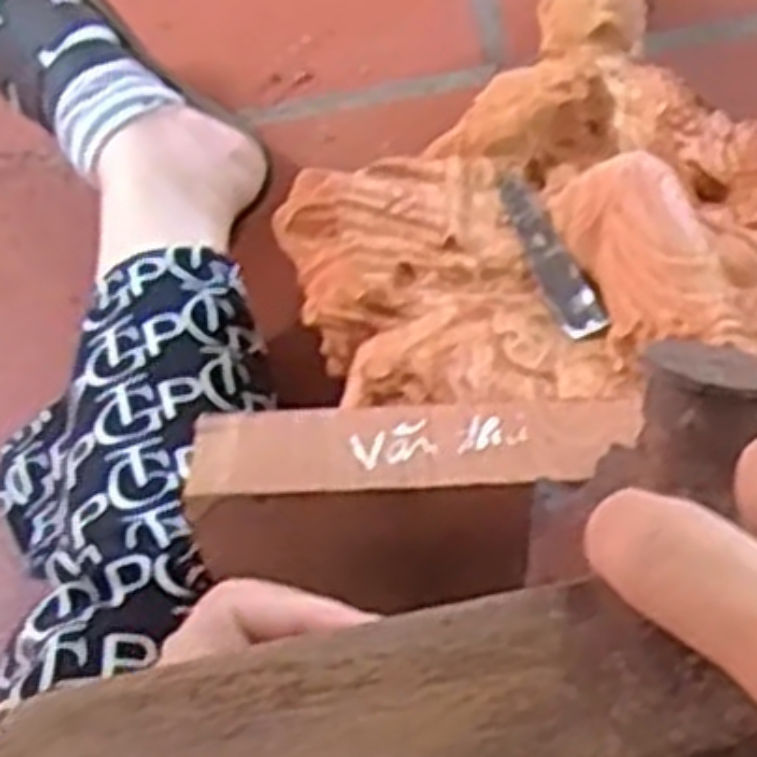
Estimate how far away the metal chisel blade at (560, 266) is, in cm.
64.7
